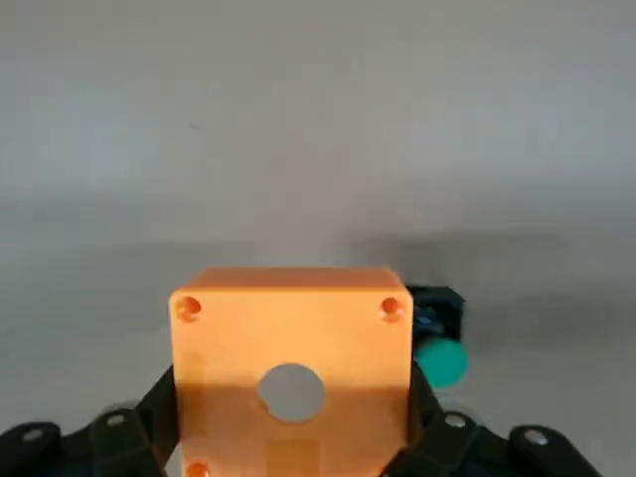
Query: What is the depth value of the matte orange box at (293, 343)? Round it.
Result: 12 cm
